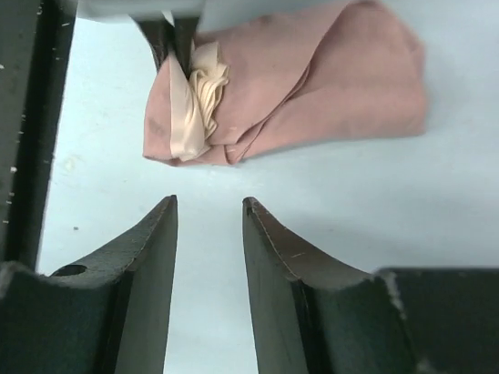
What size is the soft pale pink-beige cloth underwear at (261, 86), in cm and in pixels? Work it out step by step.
Actual size ~ 17.6 cm
Opposite edges: (147, 105), (423, 61)
Apparent size = sqrt((423 - 147)**2 + (105 - 61)**2) = 279 px
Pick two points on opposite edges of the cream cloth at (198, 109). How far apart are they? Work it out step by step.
Actual size ~ 7.2 cm
Opposite edges: (197, 48), (200, 156)
Apparent size = sqrt((200 - 197)**2 + (156 - 48)**2) = 108 px
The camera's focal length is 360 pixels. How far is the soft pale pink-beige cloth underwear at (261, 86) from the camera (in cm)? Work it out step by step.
Depth = focal length * actual size / apparent size = 360 * 17.6 / 279 = 22.7 cm
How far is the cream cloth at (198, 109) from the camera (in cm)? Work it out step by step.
Depth = focal length * actual size / apparent size = 360 * 7.2 / 108 = 24.0 cm
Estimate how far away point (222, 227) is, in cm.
24.7
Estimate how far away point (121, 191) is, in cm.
27.0
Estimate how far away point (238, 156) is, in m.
0.23
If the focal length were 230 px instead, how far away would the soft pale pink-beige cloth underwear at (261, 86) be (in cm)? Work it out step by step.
Depth = focal length * actual size / apparent size = 230 * 17.6 / 279 = 14.5 cm
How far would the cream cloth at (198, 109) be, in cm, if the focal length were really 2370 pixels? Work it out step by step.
Depth = focal length * actual size / apparent size = 2370 * 7.2 / 108 = 158.0 cm
